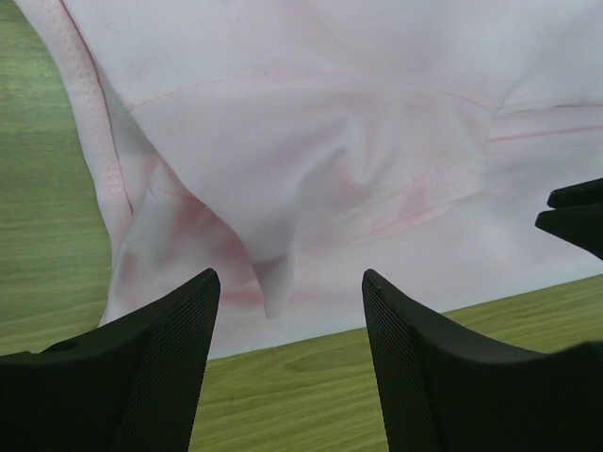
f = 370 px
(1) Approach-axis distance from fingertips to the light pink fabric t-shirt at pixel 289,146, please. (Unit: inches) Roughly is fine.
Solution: about 3in
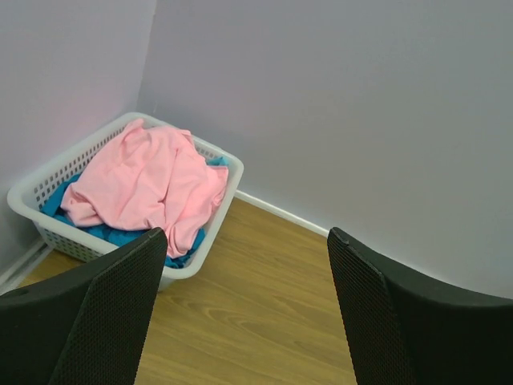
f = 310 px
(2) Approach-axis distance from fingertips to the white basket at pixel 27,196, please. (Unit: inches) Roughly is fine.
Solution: about 7in
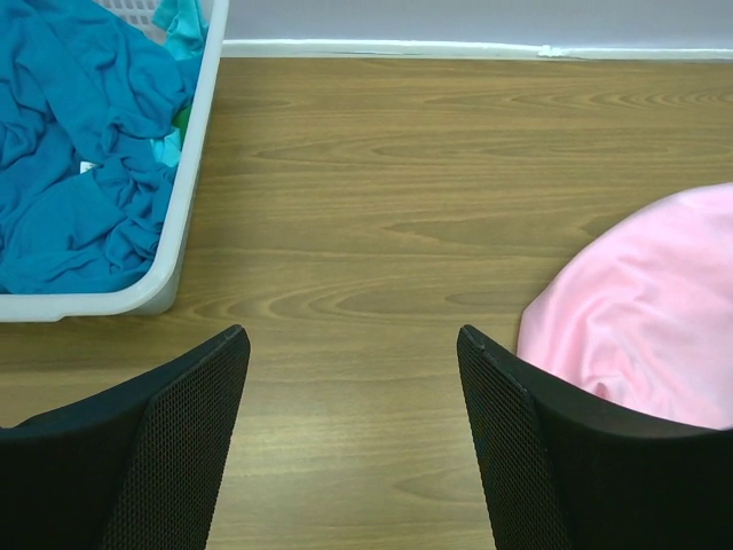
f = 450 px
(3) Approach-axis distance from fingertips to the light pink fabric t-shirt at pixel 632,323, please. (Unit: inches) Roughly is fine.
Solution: about 5in
